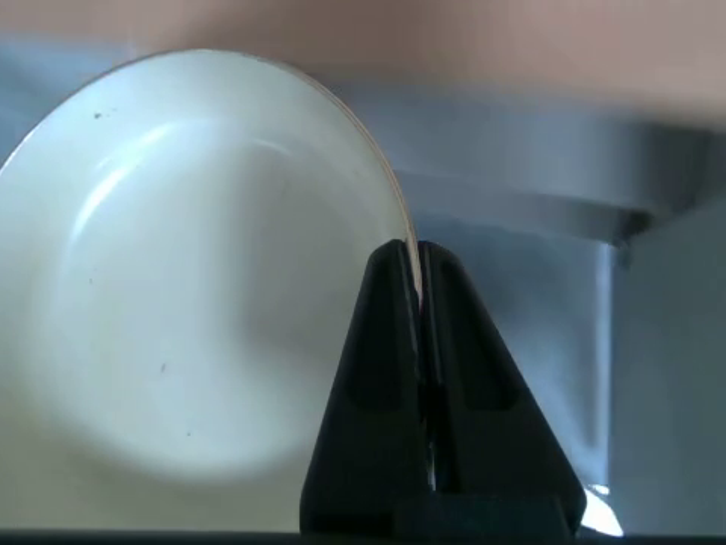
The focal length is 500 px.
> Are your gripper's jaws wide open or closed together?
Closed together, on a rim.
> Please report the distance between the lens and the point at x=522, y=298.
roughly 92.4 cm
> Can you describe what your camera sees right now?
My black gripper jaws are pinching the rim of a round, cream-coloured dish with a brownish edge and a few dark specks on it. Behind it are blurry grey, metallic-looking surfaces, with a tan band across the top of the view.
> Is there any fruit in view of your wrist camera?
No, there isn't.
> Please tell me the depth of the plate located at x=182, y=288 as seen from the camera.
roughly 16.9 cm
